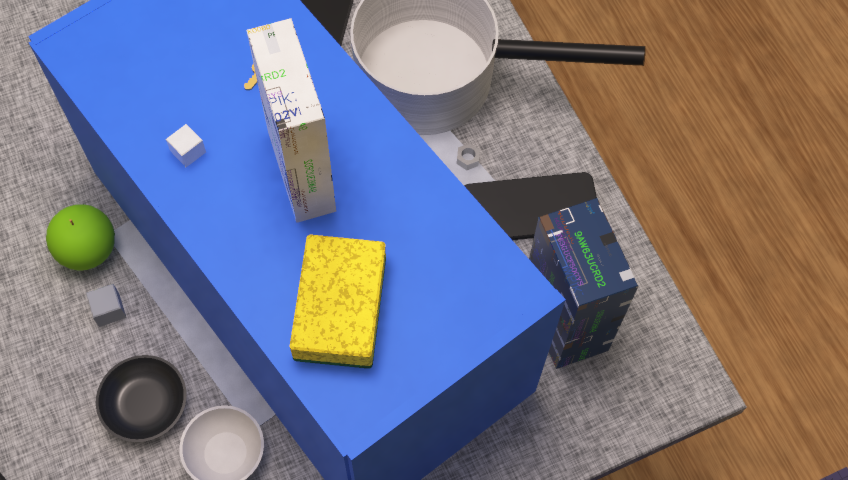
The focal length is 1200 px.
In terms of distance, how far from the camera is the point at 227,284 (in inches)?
41.61

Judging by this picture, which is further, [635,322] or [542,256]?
[635,322]

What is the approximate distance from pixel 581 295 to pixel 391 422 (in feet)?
0.80

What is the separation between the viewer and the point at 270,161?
43.64 inches

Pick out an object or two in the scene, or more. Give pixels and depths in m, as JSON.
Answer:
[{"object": "nut", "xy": [468, 150], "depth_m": 1.411}, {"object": "cube", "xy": [186, 145], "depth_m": 1.087}]

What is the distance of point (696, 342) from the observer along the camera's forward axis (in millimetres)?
1325

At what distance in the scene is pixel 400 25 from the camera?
148.7 centimetres

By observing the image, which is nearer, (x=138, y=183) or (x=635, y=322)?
(x=138, y=183)

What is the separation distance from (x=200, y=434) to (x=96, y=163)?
31.8cm

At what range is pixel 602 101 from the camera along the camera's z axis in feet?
8.10

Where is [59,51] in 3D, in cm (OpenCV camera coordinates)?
(-35.1, -18.2, 115.5)

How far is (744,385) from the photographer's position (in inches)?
87.39

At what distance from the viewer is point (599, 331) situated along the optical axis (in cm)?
123.8

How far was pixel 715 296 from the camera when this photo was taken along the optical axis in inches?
90.26

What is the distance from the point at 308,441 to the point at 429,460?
130mm

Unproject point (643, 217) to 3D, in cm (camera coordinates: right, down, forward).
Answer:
(43.2, -4.4, 236.0)

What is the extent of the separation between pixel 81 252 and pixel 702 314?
133.6 cm

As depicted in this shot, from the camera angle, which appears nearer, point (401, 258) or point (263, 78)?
point (263, 78)
